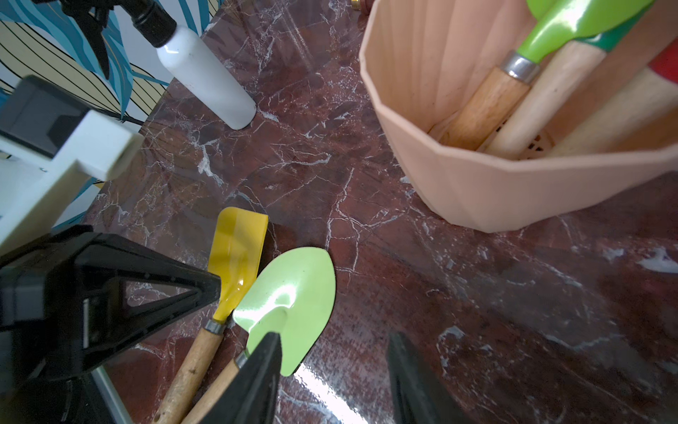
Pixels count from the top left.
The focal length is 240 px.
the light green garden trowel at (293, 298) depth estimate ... 214 mm
